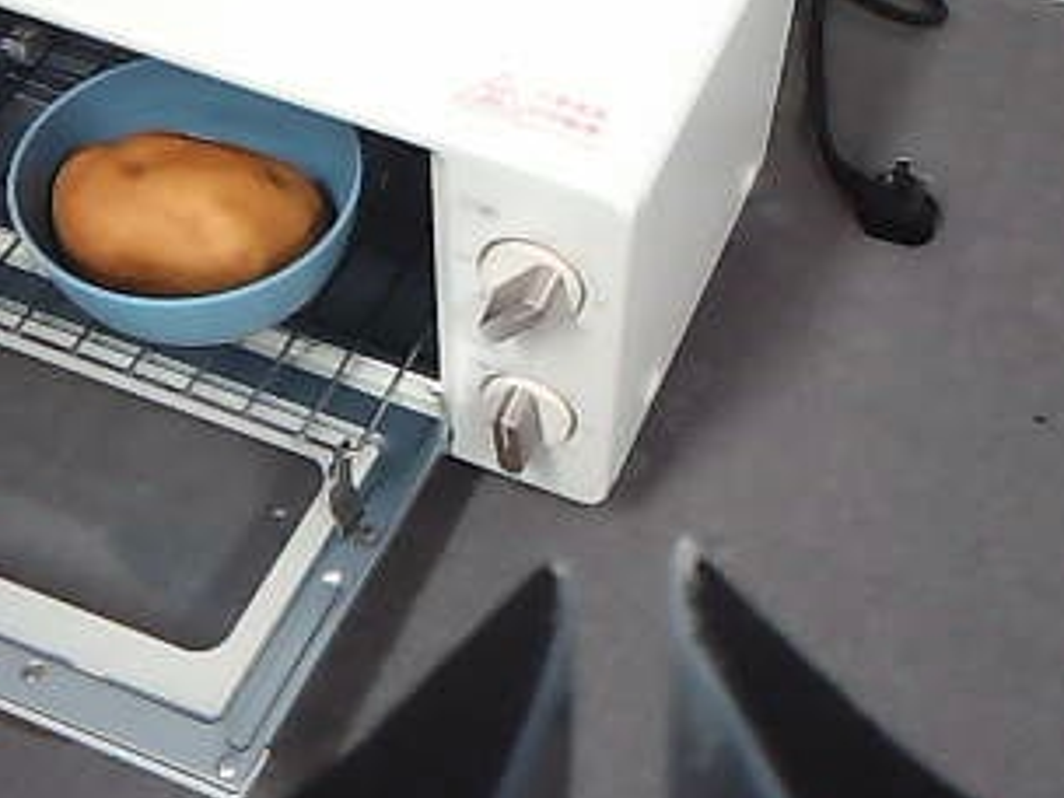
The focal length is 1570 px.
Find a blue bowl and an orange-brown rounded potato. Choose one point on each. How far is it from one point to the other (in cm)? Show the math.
Blue bowl: pixel (127, 99), depth ~ 56.2 cm
Orange-brown rounded potato: pixel (159, 211), depth ~ 53.6 cm
Difference across the image ~ 4.5 cm
Depth difference = 56.2 - 53.6 = 2.6 cm
Straight-line distance = sqrt(difference across the image**2 + depth difference**2) = sqrt(4.5**2 + 2.6**2) = 5.2 cm
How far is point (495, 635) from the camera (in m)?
0.111
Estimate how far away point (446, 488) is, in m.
0.643
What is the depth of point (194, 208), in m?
0.538
